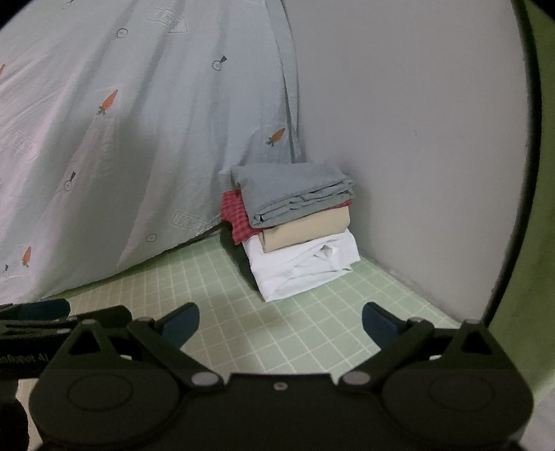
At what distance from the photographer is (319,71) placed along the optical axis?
0.507 m

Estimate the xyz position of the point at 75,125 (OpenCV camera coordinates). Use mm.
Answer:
(-482, -267, 409)

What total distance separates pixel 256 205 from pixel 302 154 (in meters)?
0.317

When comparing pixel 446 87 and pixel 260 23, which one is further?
pixel 260 23

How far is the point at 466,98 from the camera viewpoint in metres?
0.256

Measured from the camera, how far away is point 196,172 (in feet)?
1.999

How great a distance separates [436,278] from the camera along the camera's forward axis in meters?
0.426

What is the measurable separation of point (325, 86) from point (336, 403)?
0.616 meters

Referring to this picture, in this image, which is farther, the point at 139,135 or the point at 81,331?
the point at 139,135

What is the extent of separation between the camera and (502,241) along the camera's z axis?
28.3 cm

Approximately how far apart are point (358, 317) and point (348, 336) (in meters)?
0.049

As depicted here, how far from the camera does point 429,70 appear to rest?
0.286 metres

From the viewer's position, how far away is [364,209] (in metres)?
0.563

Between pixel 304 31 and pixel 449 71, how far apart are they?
398 mm

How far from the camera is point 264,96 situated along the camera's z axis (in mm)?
601

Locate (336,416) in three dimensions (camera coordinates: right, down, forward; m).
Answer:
(0.011, 0.036, 0.043)

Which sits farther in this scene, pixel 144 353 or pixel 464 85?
pixel 464 85

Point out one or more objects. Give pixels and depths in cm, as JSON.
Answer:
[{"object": "wall", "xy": [416, 121], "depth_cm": 35.5}, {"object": "curtain", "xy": [139, 139], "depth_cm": 50.1}, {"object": "green gridded mat", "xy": [295, 326], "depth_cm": 44.3}]
